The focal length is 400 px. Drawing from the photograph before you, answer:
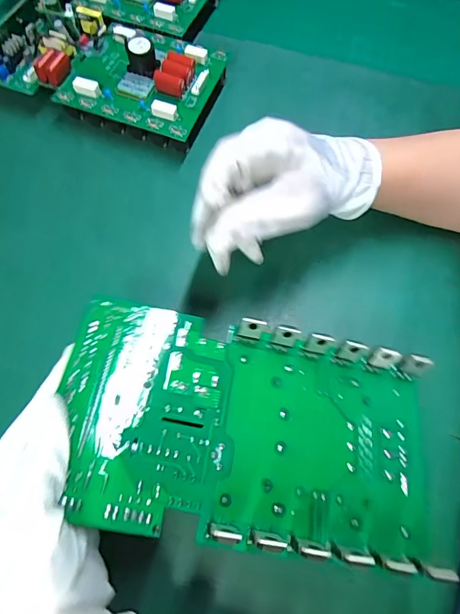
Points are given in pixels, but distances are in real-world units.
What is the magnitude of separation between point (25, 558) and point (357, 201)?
0.922 ft

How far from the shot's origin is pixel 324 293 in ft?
1.09

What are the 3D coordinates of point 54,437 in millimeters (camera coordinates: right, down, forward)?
(-92, 68, 216)

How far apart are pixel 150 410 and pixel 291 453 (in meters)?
0.09

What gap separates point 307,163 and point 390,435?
0.602ft

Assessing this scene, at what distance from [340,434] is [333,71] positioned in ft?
1.26

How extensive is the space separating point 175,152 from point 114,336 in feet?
0.67

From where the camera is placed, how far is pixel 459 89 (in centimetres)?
40.6

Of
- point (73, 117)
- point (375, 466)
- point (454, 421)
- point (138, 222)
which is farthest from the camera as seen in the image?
point (73, 117)

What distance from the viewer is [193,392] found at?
0.829ft

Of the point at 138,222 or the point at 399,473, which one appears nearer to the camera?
the point at 399,473

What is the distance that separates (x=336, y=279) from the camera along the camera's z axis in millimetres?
335

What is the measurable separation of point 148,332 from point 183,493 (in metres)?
0.10

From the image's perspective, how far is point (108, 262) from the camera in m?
0.32

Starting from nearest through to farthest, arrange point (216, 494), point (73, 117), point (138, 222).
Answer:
point (216, 494) → point (138, 222) → point (73, 117)

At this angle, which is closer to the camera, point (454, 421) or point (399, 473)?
point (399, 473)

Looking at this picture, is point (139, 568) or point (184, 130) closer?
point (139, 568)

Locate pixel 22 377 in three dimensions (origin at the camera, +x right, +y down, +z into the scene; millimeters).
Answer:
(-144, 48, 283)

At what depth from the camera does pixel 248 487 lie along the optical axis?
239 millimetres

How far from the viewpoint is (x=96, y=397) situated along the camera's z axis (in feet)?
0.79

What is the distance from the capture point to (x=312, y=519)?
238mm

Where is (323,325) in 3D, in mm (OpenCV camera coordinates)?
(76, 14, 324)

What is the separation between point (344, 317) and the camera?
0.33m
